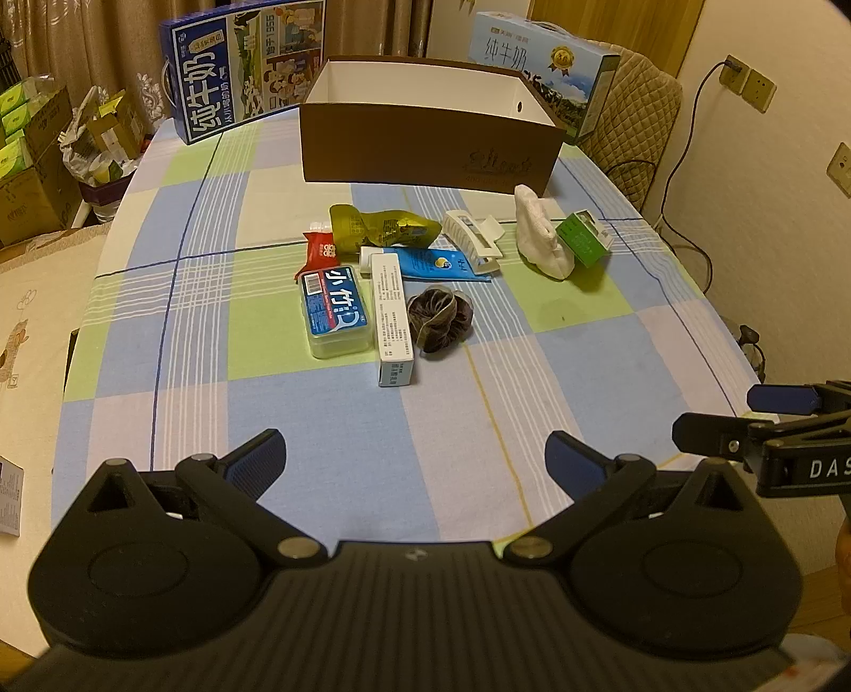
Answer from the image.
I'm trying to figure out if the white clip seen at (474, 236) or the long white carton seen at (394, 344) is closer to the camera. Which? the long white carton
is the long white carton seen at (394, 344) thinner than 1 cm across nope
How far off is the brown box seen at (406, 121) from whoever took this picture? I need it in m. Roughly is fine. 0.44 m
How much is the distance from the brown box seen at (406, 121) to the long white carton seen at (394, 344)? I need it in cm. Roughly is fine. 30 cm
